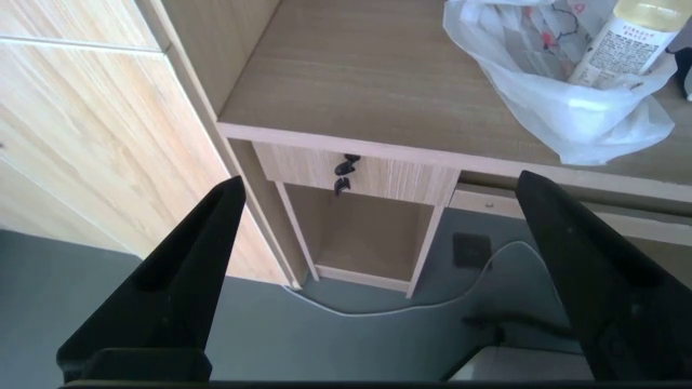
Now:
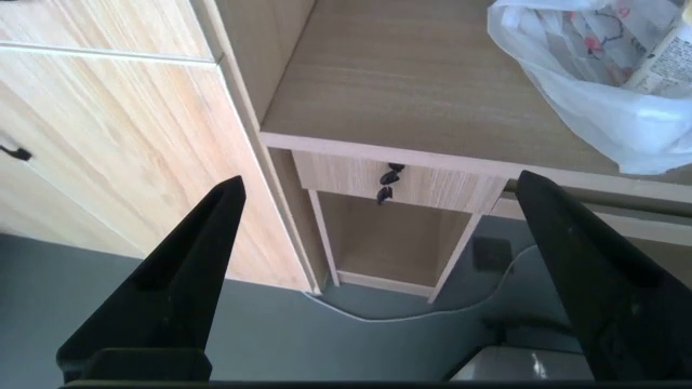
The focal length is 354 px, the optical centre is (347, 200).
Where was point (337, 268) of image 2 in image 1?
[315, 262]
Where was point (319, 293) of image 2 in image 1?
[298, 287]
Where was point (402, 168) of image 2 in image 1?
[358, 158]
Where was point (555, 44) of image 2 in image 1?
[511, 39]
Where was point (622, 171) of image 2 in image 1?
[563, 161]
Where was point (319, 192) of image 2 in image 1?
[286, 184]
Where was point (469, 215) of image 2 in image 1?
[432, 207]
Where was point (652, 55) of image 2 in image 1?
[591, 49]
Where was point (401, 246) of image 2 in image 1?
[379, 241]
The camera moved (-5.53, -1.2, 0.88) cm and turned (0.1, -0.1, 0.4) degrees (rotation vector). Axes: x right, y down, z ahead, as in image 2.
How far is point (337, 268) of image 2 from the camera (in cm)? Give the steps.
Match in image 1: (315, 262)
Lens distortion: small
With the camera's turn undone = (315, 262) rotated by (-0.1, 0.1, -0.4) degrees = (316, 263)
Shift in x = 316 − 337 = -21 px
Pixels from centre = 316 − 347 = -31 px
Depth = (focal length × move right − pixels from centre × move ahead) ÷ shift = (354 × (-5.53) − (-31) × 0.88) ÷ (-21) = (-1957.62 − (-27.28)) ÷ (-21) = -1930.34 ÷ (-21) = 91.9 cm
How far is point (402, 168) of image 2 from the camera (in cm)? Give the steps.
Match in image 1: (358, 158)
Lens distortion: small
With the camera's turn undone = (358, 158) rotated by (-0.1, 0.1, -0.4) degrees = (358, 159)
Shift in x = 358 − 402 = -44 px
Pixels from centre = 358 − 347 = 11 px
Depth = (focal length × move right − pixels from centre × move ahead) ÷ shift = (354 × (-5.53) − 11 × 0.88) ÷ (-44) = (-1957.62 − 9.68) ÷ (-44) = -1967.3 ÷ (-44) = 44.7 cm
